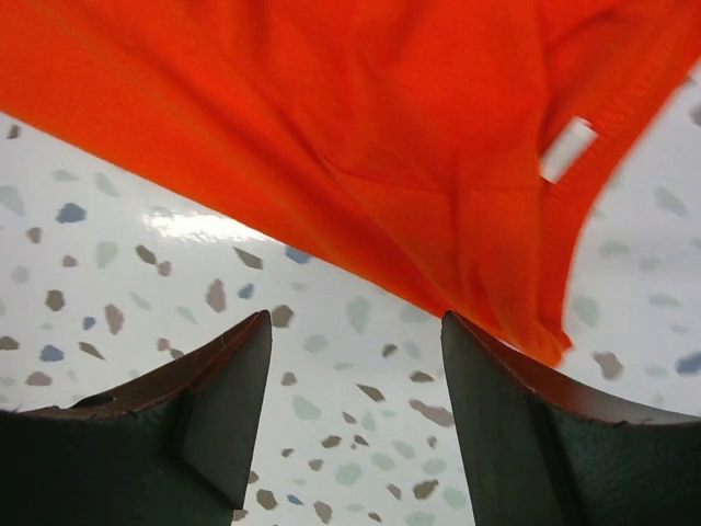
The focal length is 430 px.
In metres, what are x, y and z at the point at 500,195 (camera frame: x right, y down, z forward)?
(0.061, -0.032, 0.186)

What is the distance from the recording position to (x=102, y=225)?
24.1 cm

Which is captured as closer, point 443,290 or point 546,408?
point 546,408

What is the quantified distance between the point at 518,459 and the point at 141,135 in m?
0.221

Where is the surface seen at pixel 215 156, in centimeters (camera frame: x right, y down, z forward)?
(-7.2, -5.7, 21.4)

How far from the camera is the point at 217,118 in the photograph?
208mm

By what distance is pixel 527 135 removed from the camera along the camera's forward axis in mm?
182

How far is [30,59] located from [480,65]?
0.217 meters

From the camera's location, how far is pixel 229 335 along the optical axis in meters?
0.118

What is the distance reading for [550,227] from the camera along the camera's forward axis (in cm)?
19.8

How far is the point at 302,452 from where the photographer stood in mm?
278

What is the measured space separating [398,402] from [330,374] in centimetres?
4.4

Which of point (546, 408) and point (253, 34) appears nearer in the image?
point (546, 408)

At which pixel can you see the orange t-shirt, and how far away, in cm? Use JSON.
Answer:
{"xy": [362, 121], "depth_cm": 19.7}

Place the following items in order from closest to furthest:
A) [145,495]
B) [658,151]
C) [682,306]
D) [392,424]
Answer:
[145,495], [658,151], [682,306], [392,424]

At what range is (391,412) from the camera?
258 millimetres

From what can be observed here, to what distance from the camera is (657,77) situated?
170mm

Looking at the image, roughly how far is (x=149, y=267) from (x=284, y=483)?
168 millimetres
